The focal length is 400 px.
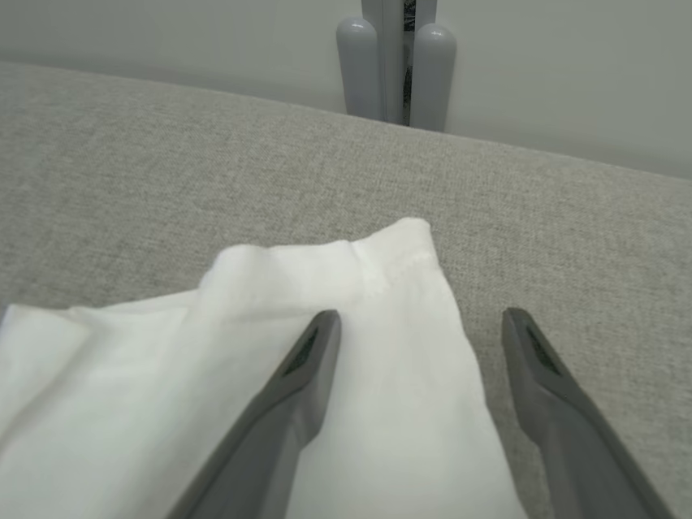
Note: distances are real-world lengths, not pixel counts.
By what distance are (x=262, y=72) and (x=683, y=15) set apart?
39.6 centimetres

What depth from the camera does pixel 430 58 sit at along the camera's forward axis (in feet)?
1.249

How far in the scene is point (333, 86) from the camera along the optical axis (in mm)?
446

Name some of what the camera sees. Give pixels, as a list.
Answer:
- white sleeve (399,400)

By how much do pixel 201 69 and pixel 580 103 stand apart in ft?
1.332

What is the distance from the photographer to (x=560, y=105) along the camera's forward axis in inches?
15.12

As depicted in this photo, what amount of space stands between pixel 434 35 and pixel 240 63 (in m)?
0.212

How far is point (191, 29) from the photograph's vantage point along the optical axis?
17.61 inches

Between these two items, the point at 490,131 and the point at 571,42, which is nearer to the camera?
the point at 571,42

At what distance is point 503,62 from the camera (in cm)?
37.3

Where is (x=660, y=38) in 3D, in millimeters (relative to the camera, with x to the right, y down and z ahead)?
(263, -189, 303)

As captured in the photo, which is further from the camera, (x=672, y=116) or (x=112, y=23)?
(x=112, y=23)

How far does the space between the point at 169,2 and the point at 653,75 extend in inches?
18.23

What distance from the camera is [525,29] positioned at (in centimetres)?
34.3

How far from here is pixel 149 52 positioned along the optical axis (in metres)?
0.487

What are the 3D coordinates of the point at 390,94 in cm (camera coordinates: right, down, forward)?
(4.5, -16.4, 40.7)

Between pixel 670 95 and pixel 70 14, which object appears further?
pixel 70 14

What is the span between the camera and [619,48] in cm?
32.3
